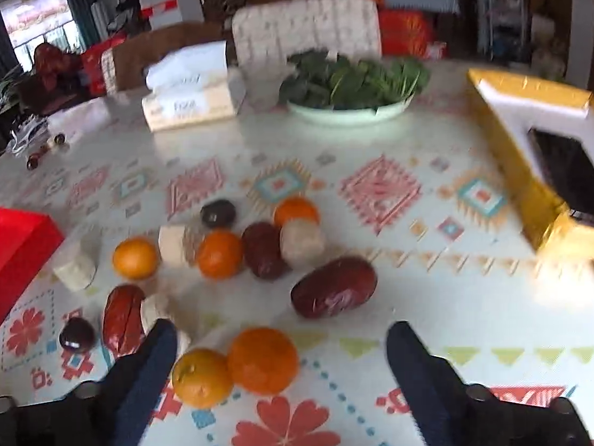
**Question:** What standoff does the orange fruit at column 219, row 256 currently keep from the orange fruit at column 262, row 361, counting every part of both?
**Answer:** roughly 6 cm

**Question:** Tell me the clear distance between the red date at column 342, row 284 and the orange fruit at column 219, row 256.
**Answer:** roughly 5 cm

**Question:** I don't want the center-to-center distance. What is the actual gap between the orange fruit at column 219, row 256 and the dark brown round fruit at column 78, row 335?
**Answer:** roughly 9 cm

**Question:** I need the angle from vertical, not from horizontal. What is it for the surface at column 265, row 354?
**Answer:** roughly 75 degrees

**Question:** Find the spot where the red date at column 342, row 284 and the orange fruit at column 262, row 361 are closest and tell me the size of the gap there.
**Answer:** roughly 2 cm

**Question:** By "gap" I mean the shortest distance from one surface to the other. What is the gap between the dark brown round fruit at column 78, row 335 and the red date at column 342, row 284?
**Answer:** roughly 14 cm

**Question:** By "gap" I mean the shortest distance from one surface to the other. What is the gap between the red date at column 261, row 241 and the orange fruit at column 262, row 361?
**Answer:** roughly 5 cm

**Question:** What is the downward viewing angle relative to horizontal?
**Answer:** roughly 42 degrees

